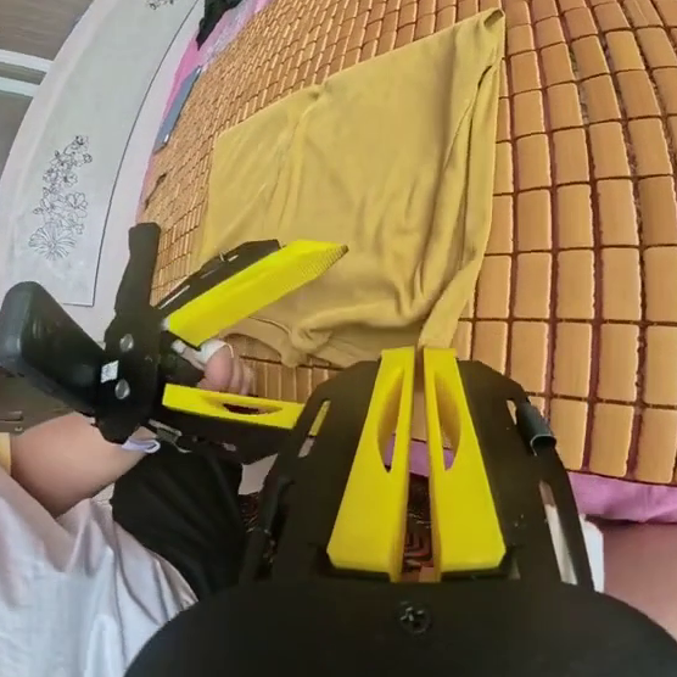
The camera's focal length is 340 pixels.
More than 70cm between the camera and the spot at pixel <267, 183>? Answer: no
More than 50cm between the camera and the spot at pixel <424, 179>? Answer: no
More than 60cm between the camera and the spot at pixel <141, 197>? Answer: yes
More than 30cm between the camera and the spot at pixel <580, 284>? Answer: no
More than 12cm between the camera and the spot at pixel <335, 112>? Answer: yes
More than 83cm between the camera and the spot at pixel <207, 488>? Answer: no
